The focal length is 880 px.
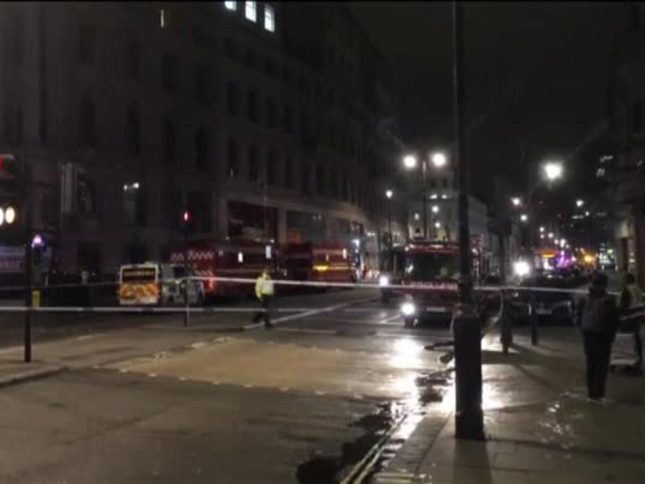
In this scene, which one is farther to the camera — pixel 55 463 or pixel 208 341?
pixel 208 341

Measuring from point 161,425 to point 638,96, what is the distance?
2712 cm

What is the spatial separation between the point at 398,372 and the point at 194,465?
7.50m

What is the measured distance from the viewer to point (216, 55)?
3120 centimetres

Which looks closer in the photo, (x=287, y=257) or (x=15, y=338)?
(x=15, y=338)

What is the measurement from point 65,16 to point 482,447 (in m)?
5.29

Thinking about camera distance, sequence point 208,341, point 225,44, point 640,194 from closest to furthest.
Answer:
point 208,341, point 225,44, point 640,194

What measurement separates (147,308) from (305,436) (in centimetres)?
2102

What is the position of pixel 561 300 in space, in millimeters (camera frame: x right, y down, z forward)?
(6772, 1668, 25123)

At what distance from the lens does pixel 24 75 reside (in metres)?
11.5

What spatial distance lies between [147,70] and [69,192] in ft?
47.9

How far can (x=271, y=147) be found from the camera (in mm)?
49301

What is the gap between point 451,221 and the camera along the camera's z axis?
78.9 metres

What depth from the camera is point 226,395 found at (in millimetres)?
12205

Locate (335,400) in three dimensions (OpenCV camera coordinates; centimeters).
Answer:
(18, 215, 1204)

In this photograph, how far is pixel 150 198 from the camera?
31989mm

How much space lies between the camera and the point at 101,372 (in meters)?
14.5

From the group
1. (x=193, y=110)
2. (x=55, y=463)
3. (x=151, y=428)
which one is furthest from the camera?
(x=193, y=110)

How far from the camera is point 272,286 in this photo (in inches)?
969

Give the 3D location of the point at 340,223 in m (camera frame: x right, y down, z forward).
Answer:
(1.34, -1.39, 65.91)

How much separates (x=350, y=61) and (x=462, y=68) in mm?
56043

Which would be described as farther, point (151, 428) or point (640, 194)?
point (640, 194)

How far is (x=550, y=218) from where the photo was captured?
7968 cm
